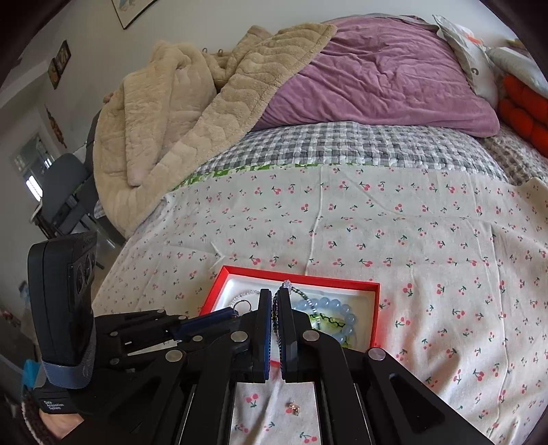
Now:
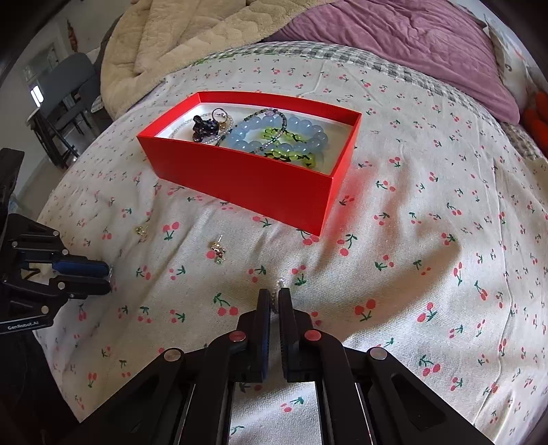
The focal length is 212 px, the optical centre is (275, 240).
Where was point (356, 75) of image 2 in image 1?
[354, 178]
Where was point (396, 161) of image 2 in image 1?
[409, 289]
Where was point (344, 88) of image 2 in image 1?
[346, 198]
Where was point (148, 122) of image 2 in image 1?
[172, 268]
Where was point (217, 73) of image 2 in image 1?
[218, 196]
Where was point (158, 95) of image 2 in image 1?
[165, 220]
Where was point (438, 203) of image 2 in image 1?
[445, 315]
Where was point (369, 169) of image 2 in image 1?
[388, 309]
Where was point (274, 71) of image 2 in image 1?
[275, 190]
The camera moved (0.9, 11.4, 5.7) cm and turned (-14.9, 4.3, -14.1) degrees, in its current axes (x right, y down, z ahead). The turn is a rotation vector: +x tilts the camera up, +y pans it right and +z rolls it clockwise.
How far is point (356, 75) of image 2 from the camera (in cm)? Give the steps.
Match in image 1: (354, 178)
Lens distortion: too large to triangulate
Depth ≈ 24.3 cm
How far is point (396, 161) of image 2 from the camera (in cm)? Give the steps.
Match in image 1: (409, 289)
Lens distortion: too large to triangulate
Depth ≈ 17.4 cm
